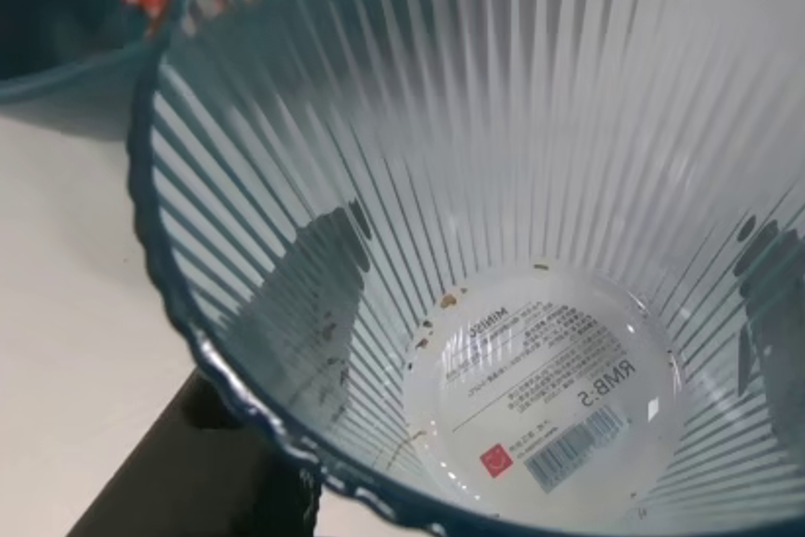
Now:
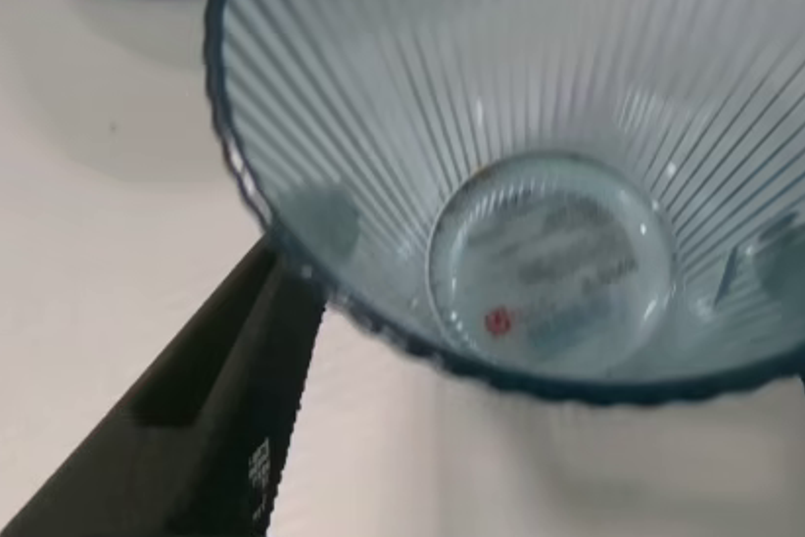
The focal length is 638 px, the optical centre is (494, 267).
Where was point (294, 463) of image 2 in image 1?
hidden
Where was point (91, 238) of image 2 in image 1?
[107, 336]
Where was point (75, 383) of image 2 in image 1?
[97, 449]
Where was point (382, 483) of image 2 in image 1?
[331, 515]
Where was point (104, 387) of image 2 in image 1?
[120, 451]
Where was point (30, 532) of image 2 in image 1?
on the gripper
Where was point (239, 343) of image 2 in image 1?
on the gripper
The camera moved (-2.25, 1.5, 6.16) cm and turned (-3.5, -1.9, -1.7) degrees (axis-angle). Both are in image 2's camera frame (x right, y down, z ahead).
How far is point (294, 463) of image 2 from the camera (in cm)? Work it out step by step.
Same point in image 1: hidden, so can't triangulate
Depth by eye ~ 16.0 cm
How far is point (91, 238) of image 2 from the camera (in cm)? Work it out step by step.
Same point in image 1: (107, 336)
Lens distortion: small
With the camera's turn undone = (107, 336) rotated by (3.5, 1.9, 1.7) degrees = (136, 285)
Disparity in y = 285 - 238 = 47 px
Pixels from centre = 285 - 267 = 18 px
Depth = (focal length * move down - pixels from centre * move ahead) / disparity = (638 * 1.5 - 18 * 6.16) / 47 = (957 - 110.88) / 47 = 846.12 / 47 = 18.0 cm
